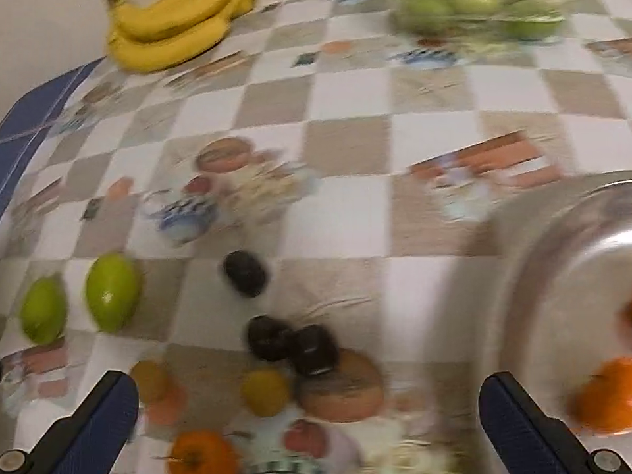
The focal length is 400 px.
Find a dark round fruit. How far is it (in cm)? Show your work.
Pixel: (243, 268)
Opposite edges: (231, 253), (260, 292)
Size in the image = √((260 - 231)² + (292 - 253)²) = 49 px
Actual size ≈ 2.9 cm
Distance = focal length × actual size / size in the image = 400 × 2.9 / 49 = 23.7 cm
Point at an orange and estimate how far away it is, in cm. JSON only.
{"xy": [612, 402], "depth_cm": 12.9}
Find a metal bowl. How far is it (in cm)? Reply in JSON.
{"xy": [546, 328], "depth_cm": 18.2}
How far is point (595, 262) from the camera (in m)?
0.189
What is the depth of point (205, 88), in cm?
37.6
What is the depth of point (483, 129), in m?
0.259
